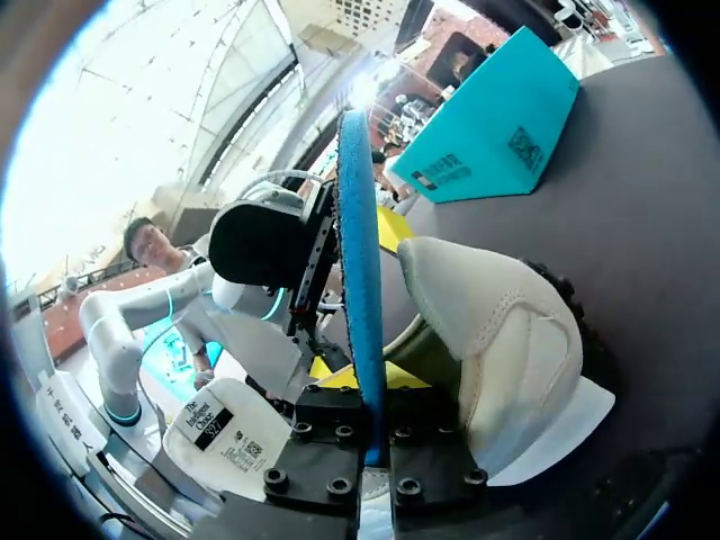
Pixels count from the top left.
At what distance from the camera does the sneaker at pixel x=506, y=350 appear? Use a full sentence.
Measured from the camera, the sneaker at pixel x=506, y=350 is 6.0 centimetres away.
The surface at x=194, y=398 and the surface at x=466, y=381: which is further from the camera? Use a full sentence.
Between the surface at x=194, y=398 and the surface at x=466, y=381, the object deeper in the scene is the surface at x=194, y=398.
How far away does the insole at pixel x=358, y=249 sit from the point where this was shot? Use a full sentence.
Measured from the camera, the insole at pixel x=358, y=249 is 6.3 centimetres away.
Please identify which of the surface at x=290, y=245 and the surface at x=414, y=278 is nearest the camera. Use a full sentence.
From the camera's viewpoint, the closer of the surface at x=290, y=245 and the surface at x=414, y=278 is the surface at x=414, y=278.
I want to know how far the surface at x=406, y=132 is from the camera. Use a full sentence.
The photo places the surface at x=406, y=132 at a depth of 436.6 centimetres.
How much farther than the surface at x=502, y=302 is the surface at x=358, y=84 from the camera? Use a full sentence.
The depth offset of the surface at x=358, y=84 relative to the surface at x=502, y=302 is 479.5 centimetres.
Distance of the surface at x=194, y=398 relative to the sneaker at pixel x=506, y=350? Use a full sentence.
Measured in 3D, the distance from the sneaker at pixel x=506, y=350 to the surface at x=194, y=398 is 17.1 centimetres.
